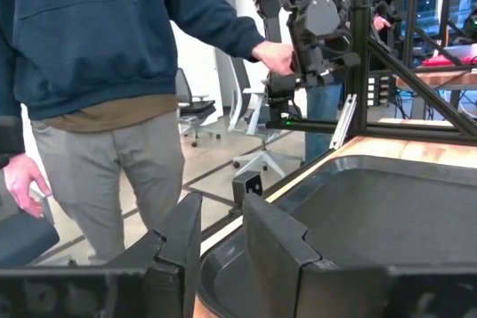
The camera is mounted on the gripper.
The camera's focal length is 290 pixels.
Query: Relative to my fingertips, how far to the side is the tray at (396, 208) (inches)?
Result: right 10.6
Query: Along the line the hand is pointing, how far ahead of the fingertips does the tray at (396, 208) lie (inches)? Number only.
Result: 10.4
